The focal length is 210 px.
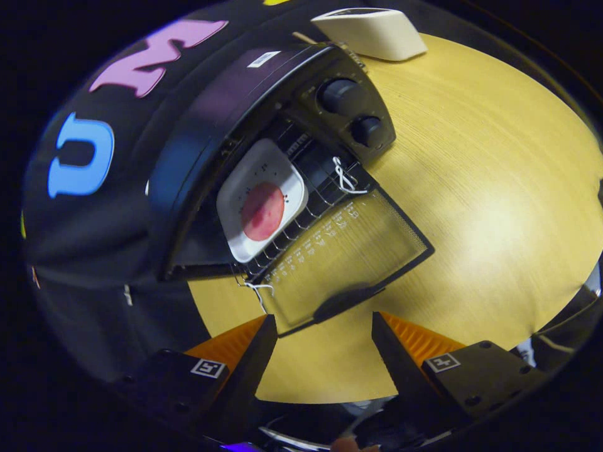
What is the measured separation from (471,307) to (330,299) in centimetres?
21.1

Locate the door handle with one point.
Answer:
(347, 300)

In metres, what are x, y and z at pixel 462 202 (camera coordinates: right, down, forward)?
(0.201, -0.037, 0.200)

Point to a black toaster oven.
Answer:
(243, 125)

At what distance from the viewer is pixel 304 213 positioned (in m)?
0.264

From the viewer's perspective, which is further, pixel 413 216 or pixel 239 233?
pixel 239 233

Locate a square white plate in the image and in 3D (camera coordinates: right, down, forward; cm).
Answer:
(287, 179), at (-1.8, -6.7, 25.1)

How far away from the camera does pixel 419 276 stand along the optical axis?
231 mm

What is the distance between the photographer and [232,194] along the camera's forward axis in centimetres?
31.7

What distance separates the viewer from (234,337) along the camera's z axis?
109 mm

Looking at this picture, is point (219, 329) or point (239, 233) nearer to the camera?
point (239, 233)

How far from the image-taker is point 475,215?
0.190 m

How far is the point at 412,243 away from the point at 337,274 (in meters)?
0.119

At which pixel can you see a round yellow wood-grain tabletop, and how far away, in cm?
(482, 207), 18.4 cm

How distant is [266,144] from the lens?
275 mm

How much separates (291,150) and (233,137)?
14.9cm

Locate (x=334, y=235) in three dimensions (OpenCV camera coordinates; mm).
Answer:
(48, 15, 299)

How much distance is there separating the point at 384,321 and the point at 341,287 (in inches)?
6.60

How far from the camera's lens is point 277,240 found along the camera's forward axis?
28.3cm

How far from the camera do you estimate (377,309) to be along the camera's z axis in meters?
0.258
